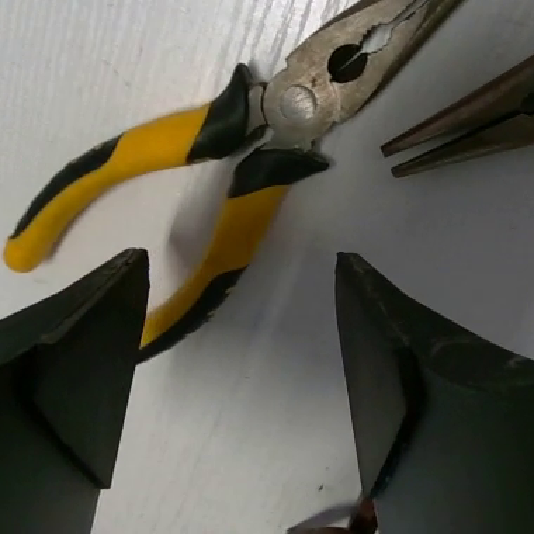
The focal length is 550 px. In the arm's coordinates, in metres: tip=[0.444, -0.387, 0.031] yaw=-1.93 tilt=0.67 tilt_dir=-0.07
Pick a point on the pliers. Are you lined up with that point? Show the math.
Pliers: at (340, 66)
Spot straight below the gripper: (240, 263)
Error right in the picture ≈ 0.024 m
Error up in the picture ≈ 0.052 m
Picture right, in the arm's axes = (cos(yaw), sin(yaw)) = (cos(-1.93), sin(-1.93)) = (-0.352, -0.936)
Picture up, in the arm's axes = (-sin(yaw), cos(yaw)) = (0.936, -0.352)
Move = error right · picture right + error up · picture up = 0.024 · (-0.352, -0.936) + 0.052 · (0.936, -0.352) = (0.040, -0.041) m
Target = tip + move = (0.444, -0.387) + (0.040, -0.041) = (0.484, -0.428) m
Length of the move = √(0.040² + (-0.041)²) = 0.057 m
Lined up (within 0.02 m)? 0.057 ≥ 0.02, so no
